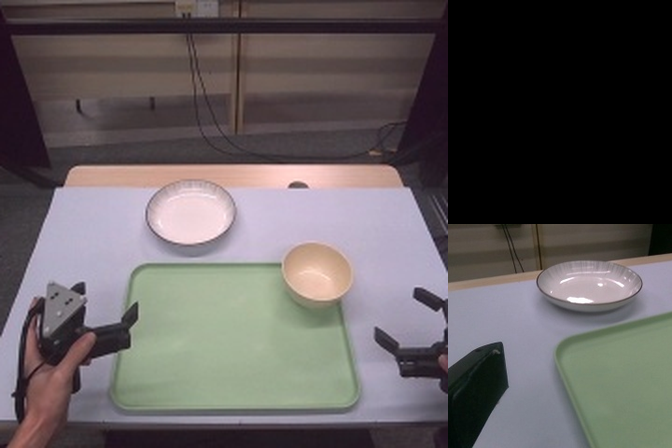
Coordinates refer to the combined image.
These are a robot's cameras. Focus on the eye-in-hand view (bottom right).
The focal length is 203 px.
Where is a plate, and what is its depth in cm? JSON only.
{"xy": [589, 282], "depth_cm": 40.1}
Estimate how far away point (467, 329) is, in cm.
29.2
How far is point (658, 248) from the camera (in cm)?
137.3
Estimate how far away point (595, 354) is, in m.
0.251
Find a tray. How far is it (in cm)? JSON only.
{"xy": [645, 373], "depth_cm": 22.8}
